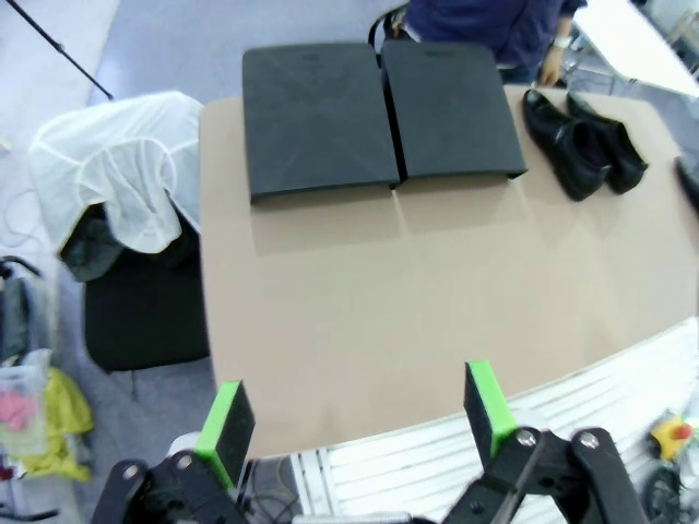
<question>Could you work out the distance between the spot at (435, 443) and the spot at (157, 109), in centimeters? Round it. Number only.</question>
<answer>93</answer>
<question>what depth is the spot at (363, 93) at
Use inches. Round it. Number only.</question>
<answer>22</answer>
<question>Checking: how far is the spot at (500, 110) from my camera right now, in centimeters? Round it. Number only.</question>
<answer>61</answer>
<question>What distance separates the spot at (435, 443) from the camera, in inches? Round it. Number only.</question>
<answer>25</answer>
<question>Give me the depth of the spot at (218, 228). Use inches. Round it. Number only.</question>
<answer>22</answer>
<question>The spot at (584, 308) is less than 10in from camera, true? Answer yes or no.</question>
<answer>No</answer>
